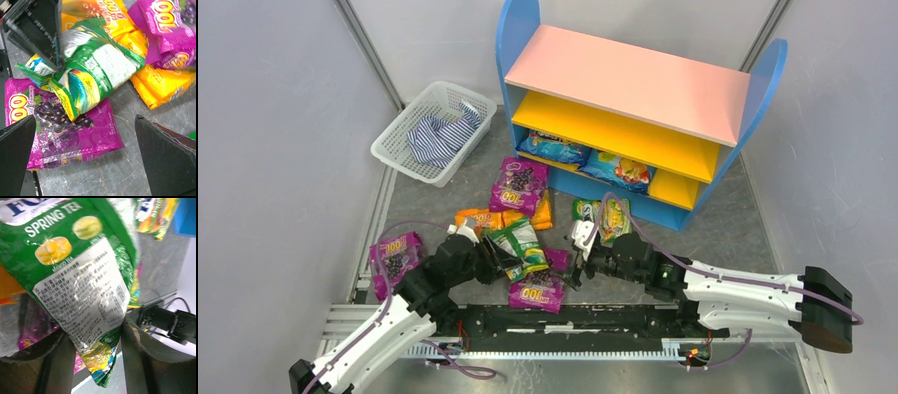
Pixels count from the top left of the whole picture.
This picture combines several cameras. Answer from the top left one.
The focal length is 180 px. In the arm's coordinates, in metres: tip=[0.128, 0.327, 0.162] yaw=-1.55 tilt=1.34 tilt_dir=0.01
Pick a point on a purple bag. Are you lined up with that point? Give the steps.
Purple bag: pixel (57, 122)
Going straight down, the gripper lands at: (80, 141)
Offset right in the image ~ -0.032 m
Offset up in the image ~ 0.022 m
Image right, in the arm's axes = (cos(yaw), sin(yaw)) = (cos(-1.55), sin(-1.55)) = (0.021, -1.000)
Image up, in the arm's axes = (-sin(yaw), cos(yaw)) = (1.000, 0.021)
Move = offset right * image right + offset up * image up = -0.032 * (0.021, -1.000) + 0.022 * (1.000, 0.021) = (0.021, 0.032) m
Goal = tip + move = (0.128, 0.327) + (0.021, 0.032) = (0.149, 0.359) m
Length of the move = sqrt(0.021**2 + 0.032**2) = 0.038 m
Lined up (within 0.02 m)? 0.038 >= 0.02, so no
